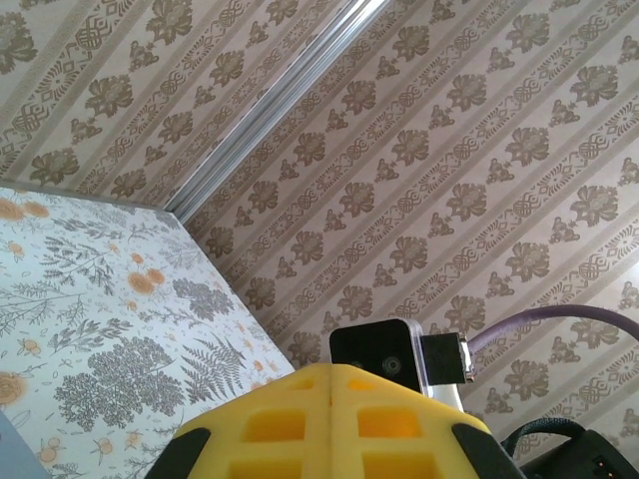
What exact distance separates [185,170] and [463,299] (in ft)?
1.920

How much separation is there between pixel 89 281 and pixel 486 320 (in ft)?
1.974

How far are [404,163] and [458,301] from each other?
26.5 cm

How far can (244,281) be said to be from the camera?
0.798 meters

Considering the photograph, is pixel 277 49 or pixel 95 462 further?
pixel 277 49

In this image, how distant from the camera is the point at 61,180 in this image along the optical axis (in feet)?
1.931

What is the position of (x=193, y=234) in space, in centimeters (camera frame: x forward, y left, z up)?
(84.3, 28.2, 1.3)

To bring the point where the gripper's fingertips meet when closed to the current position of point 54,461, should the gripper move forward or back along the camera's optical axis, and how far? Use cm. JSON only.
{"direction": "forward", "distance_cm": 21.5}

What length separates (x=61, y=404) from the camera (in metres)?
0.344

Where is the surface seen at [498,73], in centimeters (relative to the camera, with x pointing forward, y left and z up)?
(67.0, -30.5, 29.0)

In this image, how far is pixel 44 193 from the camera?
1.792ft

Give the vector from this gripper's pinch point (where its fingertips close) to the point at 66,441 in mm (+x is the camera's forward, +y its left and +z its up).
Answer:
(232, 219, -136)

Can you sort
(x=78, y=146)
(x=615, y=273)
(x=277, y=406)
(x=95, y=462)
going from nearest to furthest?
(x=277, y=406) < (x=95, y=462) < (x=78, y=146) < (x=615, y=273)

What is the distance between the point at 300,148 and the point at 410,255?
30.3cm

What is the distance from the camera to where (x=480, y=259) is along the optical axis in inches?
26.20

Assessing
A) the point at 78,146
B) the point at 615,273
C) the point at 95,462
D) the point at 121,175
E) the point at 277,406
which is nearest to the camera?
the point at 277,406

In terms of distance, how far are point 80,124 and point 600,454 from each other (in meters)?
0.649

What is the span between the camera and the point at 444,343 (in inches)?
7.07

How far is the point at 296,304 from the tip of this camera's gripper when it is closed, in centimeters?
67.6

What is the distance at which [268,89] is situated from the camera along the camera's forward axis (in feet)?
2.501

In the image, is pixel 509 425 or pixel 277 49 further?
pixel 277 49

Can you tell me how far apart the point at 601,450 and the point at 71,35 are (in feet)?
1.987

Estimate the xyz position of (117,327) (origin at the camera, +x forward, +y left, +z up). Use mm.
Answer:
(460, 245, -105)

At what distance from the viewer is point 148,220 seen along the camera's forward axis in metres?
0.701

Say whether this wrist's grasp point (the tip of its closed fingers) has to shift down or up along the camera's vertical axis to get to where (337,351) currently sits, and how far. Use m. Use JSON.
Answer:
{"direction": "down", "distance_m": 0.020}

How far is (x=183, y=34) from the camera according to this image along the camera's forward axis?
0.542 metres

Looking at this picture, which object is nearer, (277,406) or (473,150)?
(277,406)
